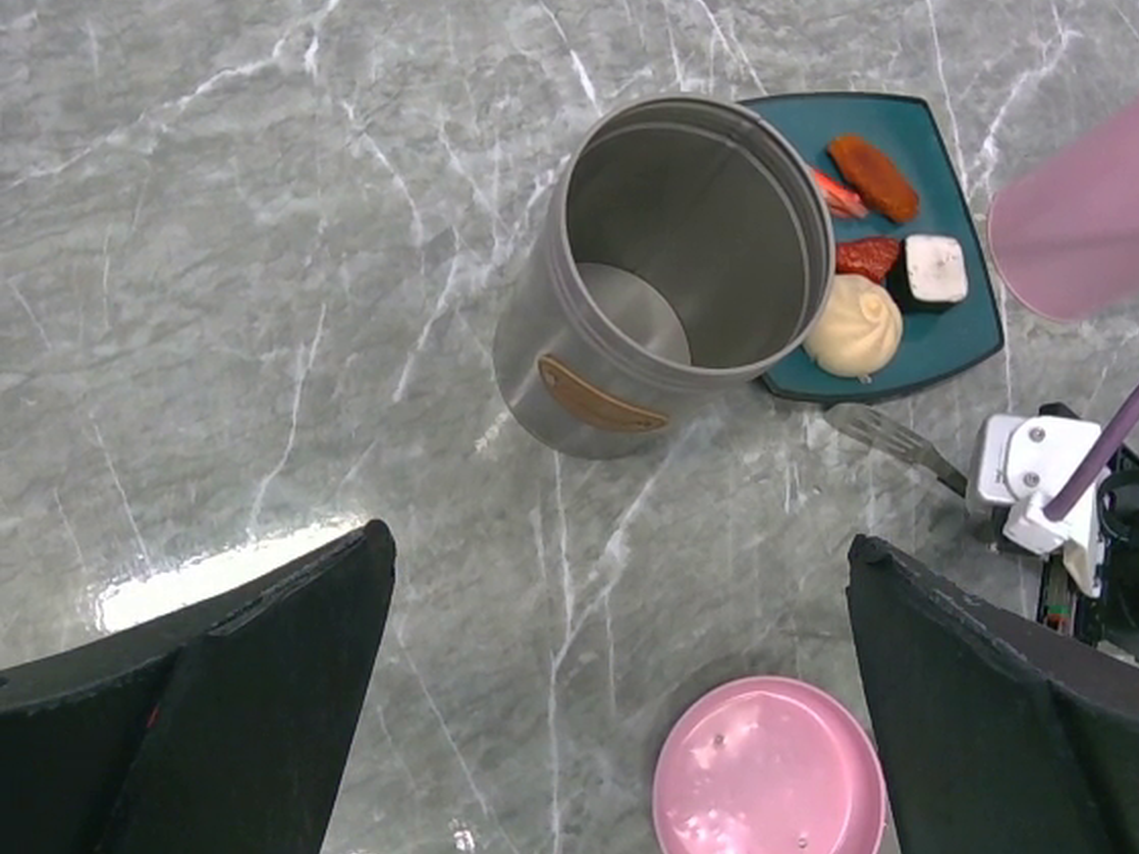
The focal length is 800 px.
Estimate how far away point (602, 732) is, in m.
0.387
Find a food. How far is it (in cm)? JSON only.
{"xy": [866, 170], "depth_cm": 47.4}
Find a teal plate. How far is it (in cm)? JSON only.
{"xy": [948, 343], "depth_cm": 47.6}
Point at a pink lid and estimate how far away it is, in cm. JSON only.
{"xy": [767, 787], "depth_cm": 39.6}
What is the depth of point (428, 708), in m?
0.365
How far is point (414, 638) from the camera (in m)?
0.368
